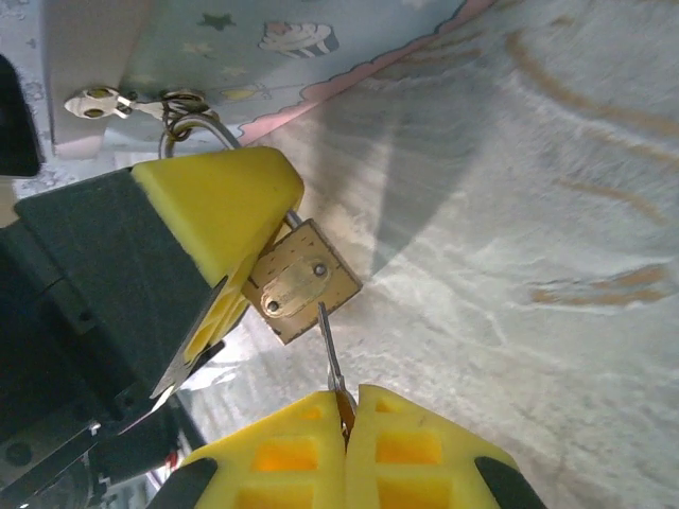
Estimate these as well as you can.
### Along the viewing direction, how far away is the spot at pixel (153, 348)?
3.5 inches.

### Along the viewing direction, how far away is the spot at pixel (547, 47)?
2.9 inches.

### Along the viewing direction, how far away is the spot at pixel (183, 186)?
3.5 inches.

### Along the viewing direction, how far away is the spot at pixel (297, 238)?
4.1 inches.

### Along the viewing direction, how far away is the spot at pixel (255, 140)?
6.9 inches.

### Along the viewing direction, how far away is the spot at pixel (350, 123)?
4.9 inches.

